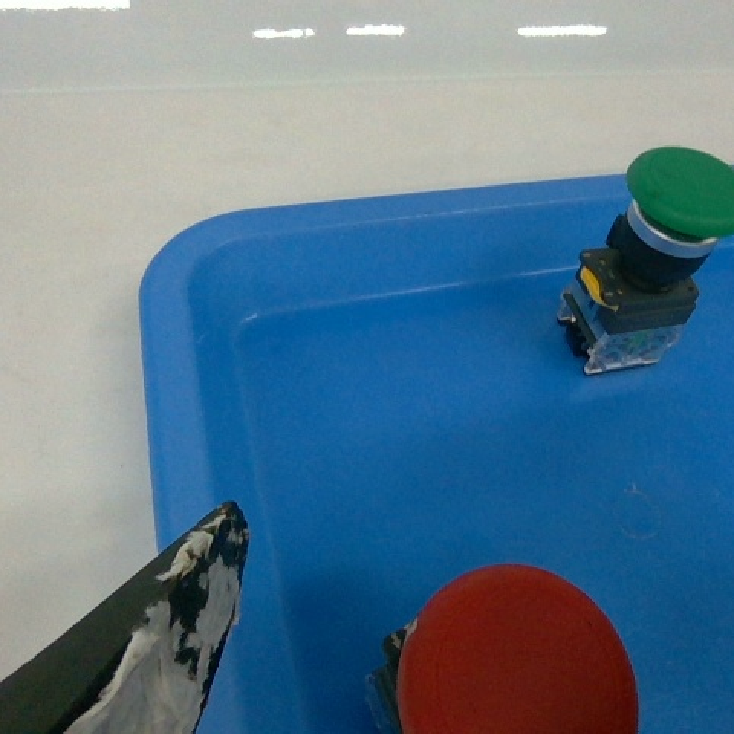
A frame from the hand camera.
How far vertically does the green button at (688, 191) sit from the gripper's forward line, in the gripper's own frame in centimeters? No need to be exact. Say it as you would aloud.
up three centimetres
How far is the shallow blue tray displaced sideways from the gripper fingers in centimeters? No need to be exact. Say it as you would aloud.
left four centimetres
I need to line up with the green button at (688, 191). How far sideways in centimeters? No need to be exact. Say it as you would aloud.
right six centimetres
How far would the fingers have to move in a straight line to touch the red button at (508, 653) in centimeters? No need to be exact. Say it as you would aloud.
two centimetres
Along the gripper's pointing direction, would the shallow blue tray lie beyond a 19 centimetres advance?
no
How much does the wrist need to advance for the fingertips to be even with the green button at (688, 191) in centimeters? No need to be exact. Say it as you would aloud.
ten centimetres
